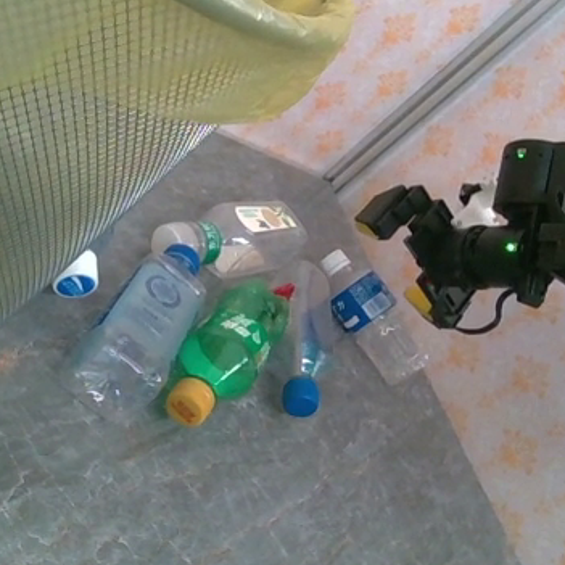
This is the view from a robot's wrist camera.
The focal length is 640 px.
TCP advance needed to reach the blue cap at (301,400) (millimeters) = 359
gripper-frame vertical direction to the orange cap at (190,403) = down
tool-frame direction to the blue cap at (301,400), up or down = down
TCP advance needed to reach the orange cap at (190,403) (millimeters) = 277
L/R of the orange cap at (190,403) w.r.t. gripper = left
